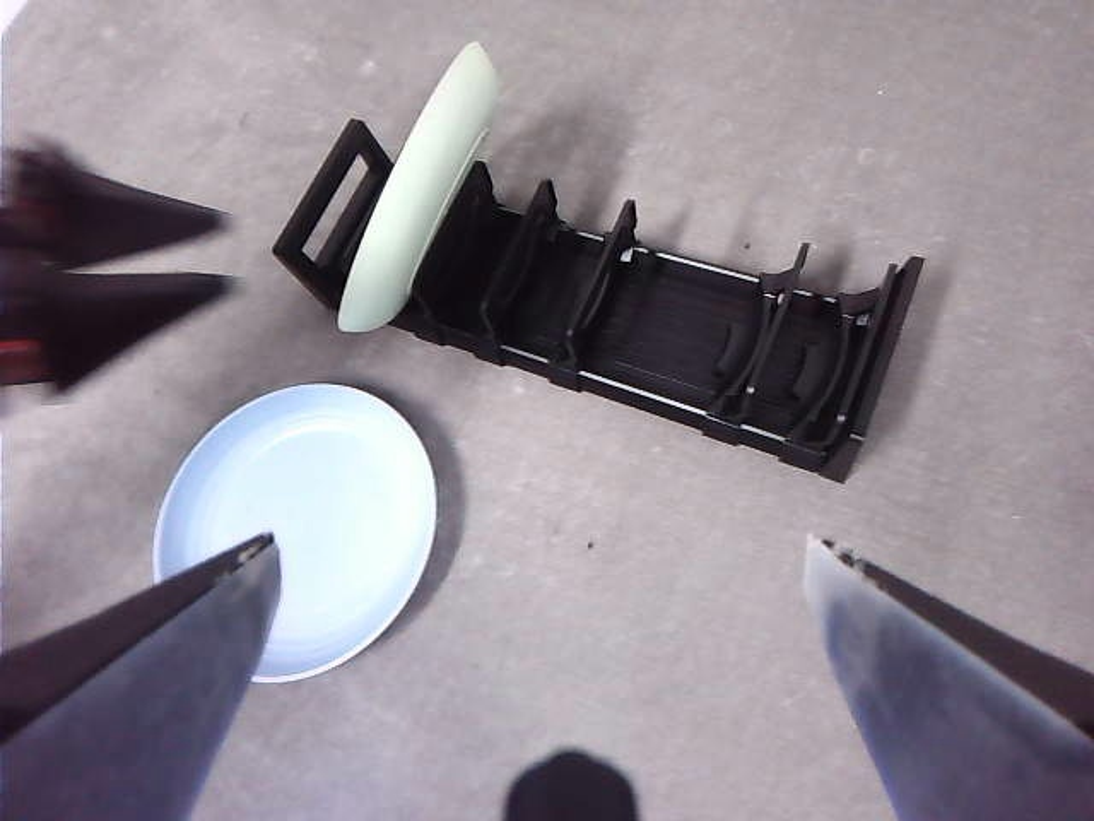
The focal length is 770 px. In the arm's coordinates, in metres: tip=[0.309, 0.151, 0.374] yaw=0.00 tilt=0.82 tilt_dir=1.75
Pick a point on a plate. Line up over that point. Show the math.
Plate: pixel (317, 466)
Where the gripper would land: (663, 705)
Error right in the image ≈ -0.236 m
Error up in the image ≈ 0.158 m
Image right, in the arm's axes = (cos(yaw), sin(yaw)) = (cos(0.00), sin(0.00)) = (1.000, 0.000)
Image up, in the arm's axes = (-sin(yaw), cos(yaw)) = (0.000, 1.000)
Move = error right × image right + error up × image up = -0.236 × (1.000, 0.000) + 0.158 × (0.000, 1.000) = (-0.236, 0.158) m
Goal = tip + move = (0.309, 0.151) + (-0.236, 0.158) = (0.073, 0.309) m
Distance to move = √((-0.236)² + 0.158²) = 0.284 m
Lined up before the move (within 0.02 m)? 0.284 ≥ 0.02, so no
